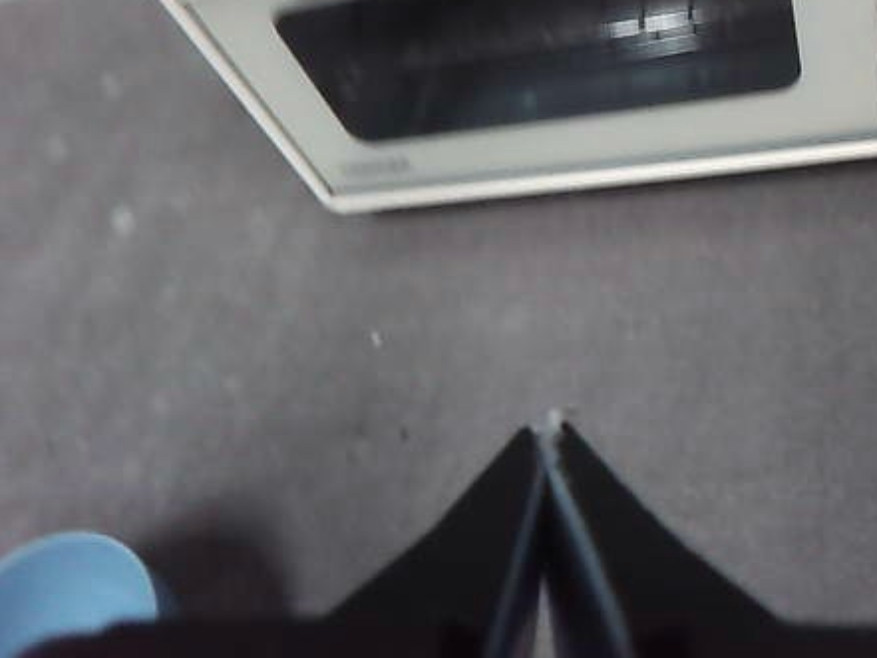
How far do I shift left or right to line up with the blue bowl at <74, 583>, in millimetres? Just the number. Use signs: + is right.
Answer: -204
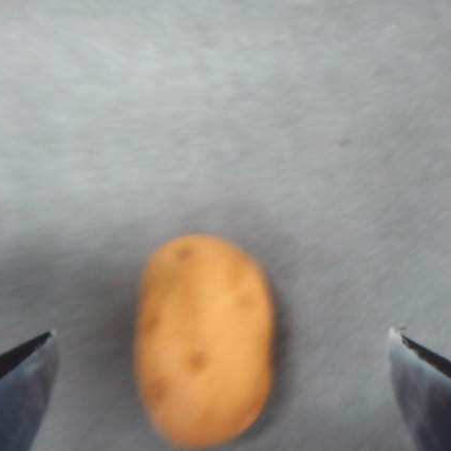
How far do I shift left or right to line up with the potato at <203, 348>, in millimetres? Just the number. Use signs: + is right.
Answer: -10
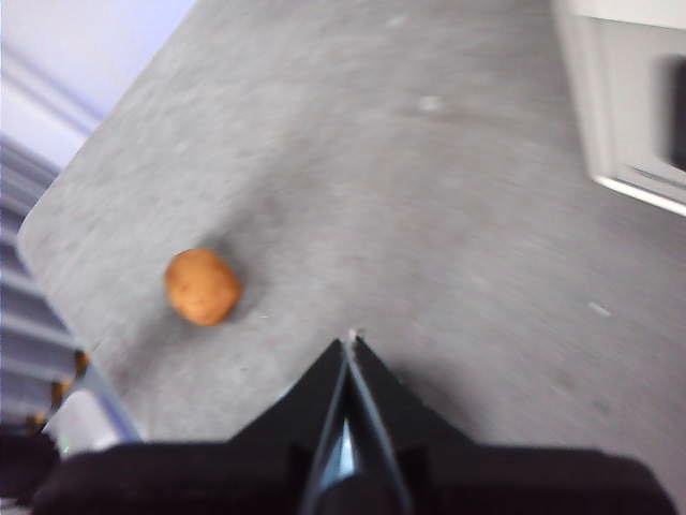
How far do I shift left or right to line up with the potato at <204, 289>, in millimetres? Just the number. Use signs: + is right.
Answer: -132
